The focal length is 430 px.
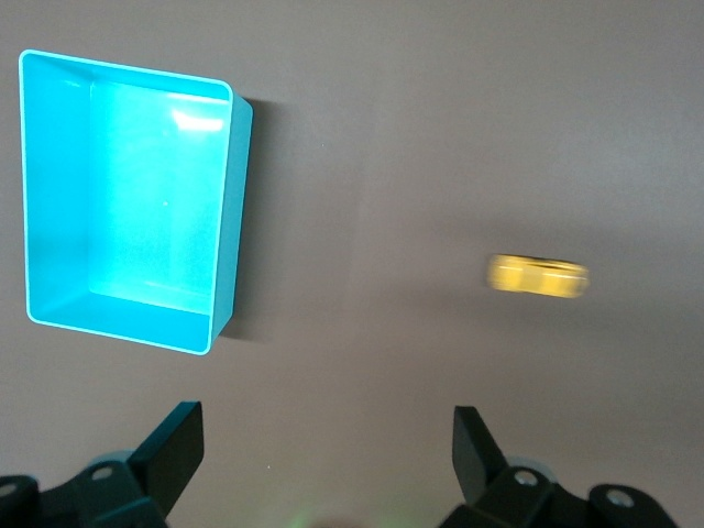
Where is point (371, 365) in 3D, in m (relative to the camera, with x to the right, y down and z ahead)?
(0.023, 0.142, 0.623)

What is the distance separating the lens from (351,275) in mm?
593

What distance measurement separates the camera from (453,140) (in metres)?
0.540

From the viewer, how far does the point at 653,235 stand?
1.796 ft

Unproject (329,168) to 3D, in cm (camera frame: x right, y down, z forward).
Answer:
(-3.4, -13.1, 56.1)

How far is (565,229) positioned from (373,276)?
0.261 metres

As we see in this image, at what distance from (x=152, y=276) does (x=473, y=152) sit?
0.481 m

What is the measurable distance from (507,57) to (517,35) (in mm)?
26

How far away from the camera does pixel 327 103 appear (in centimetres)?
54.2

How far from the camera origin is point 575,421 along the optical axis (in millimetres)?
617

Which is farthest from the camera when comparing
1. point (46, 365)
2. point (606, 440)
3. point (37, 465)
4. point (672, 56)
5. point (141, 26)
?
point (37, 465)

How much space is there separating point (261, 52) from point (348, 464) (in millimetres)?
605

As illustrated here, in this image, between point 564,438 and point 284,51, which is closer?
point 284,51

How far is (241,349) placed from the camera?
634 millimetres

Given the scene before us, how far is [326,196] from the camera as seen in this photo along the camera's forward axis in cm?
57.0

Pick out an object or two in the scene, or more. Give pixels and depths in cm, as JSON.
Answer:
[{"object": "bin", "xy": [226, 209], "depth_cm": 50.9}]

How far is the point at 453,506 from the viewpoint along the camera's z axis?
66.9 centimetres
